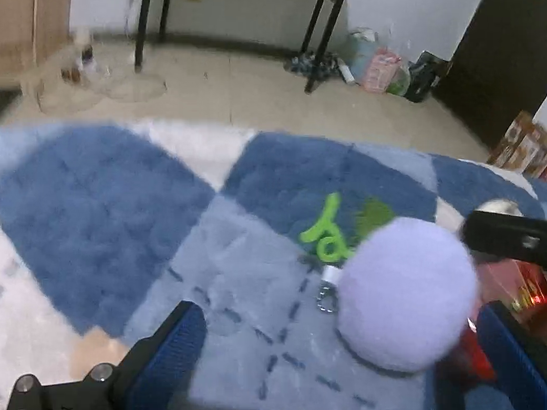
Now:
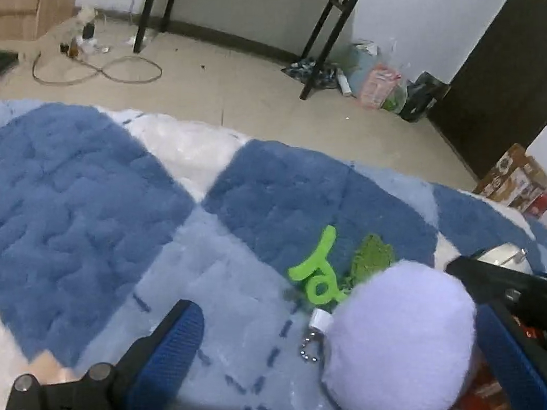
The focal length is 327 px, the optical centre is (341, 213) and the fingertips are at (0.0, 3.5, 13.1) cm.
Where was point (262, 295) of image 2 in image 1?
[280, 260]
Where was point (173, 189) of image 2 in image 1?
[195, 181]
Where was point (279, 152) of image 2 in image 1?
[283, 140]
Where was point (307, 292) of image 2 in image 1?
[318, 252]
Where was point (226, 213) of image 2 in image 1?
[244, 196]
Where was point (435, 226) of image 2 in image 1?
[434, 192]
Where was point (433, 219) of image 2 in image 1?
[432, 186]
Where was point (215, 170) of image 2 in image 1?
[229, 162]
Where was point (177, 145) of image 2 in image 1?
[193, 144]
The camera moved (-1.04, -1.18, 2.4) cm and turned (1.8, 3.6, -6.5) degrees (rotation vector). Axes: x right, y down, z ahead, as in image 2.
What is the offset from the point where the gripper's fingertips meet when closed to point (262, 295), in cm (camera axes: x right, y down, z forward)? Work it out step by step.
Same point in image 1: (280, 260)
Lens distortion: too large to triangulate
Depth by eye: about 14.1 cm
Right of the camera: about -3.6 cm
Down from the camera: about 3.7 cm
Offset = (right, down, depth) - fingertips = (-3.6, 3.7, 14.1) - (0.0, 3.5, 13.1) = (-3.6, 0.2, 1.0) cm
Between the fingers? maybe
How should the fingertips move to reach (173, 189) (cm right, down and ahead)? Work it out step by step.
Same point in image 1: (195, 181)
Lens distortion: too large to triangulate
Depth by eye: about 14.8 cm
Right of the camera: about -8.4 cm
Down from the camera: about -1.2 cm
Offset = (right, down, depth) - fingertips = (-8.4, -1.2, 14.8) - (0.0, 3.5, 13.1) = (-8.4, -4.7, 1.7) cm
Between the fingers? no
